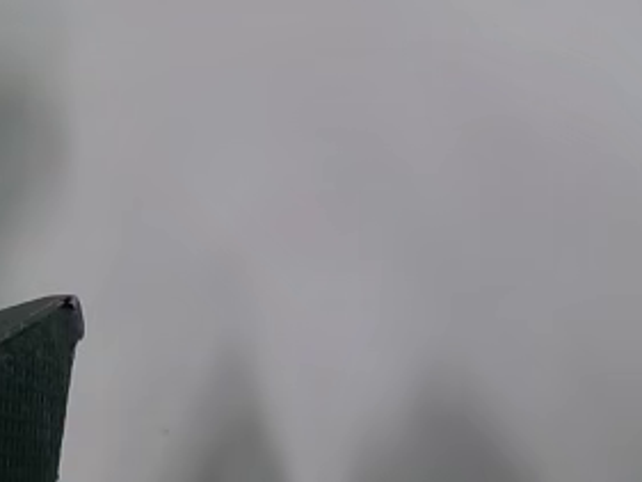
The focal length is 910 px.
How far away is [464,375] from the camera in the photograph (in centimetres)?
14.6

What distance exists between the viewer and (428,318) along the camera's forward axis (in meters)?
0.157

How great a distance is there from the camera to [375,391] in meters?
0.145

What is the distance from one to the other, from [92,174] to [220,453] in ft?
0.262

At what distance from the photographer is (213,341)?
0.154 m

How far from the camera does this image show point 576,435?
0.135 m

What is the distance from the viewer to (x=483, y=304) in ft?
0.519

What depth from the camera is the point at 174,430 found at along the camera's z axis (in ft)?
0.457

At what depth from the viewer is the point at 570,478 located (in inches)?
5.10

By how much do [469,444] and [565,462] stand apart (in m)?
0.014

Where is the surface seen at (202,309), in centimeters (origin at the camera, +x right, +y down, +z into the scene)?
(-2.1, 1.2, 16.0)

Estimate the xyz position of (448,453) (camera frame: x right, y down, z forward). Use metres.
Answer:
(0.019, 0.032, 0.134)

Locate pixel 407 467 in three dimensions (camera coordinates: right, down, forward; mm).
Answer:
(13, 34, 133)

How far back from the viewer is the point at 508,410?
0.459ft
